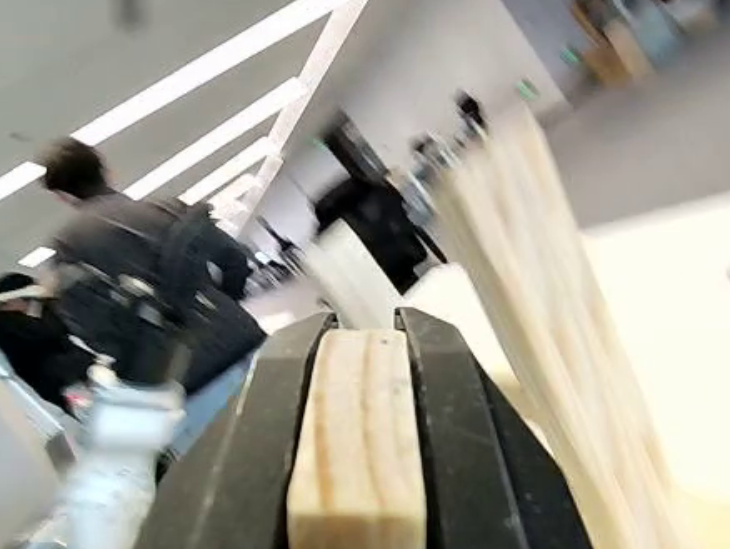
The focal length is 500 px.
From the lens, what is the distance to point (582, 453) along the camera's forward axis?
18.1 cm

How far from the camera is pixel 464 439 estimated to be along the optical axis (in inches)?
2.44

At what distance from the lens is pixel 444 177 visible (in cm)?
15.4

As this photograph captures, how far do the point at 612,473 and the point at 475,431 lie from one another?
158mm

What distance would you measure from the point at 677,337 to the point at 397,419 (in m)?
0.408

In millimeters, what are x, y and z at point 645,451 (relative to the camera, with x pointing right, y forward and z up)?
(110, 198, -69)

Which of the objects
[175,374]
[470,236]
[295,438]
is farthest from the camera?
[175,374]

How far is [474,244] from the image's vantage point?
0.520ft

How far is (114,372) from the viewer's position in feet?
1.167

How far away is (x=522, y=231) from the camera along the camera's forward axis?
164 mm

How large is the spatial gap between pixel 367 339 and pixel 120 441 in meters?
0.340

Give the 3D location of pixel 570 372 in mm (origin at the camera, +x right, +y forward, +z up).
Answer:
(72, 178, -35)

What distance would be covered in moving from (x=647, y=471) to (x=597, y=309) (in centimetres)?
7.1

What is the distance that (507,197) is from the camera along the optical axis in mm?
161

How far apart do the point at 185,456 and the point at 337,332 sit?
1.16 inches

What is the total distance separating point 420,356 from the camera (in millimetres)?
75

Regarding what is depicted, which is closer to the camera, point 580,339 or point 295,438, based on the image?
point 295,438

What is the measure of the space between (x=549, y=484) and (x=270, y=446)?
0.033 meters

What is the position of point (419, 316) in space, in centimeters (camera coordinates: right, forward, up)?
(0.9, 8.8, -0.7)

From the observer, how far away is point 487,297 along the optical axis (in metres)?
0.167

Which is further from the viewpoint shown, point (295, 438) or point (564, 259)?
point (564, 259)

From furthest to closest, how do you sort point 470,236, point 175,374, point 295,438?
point 175,374 → point 470,236 → point 295,438
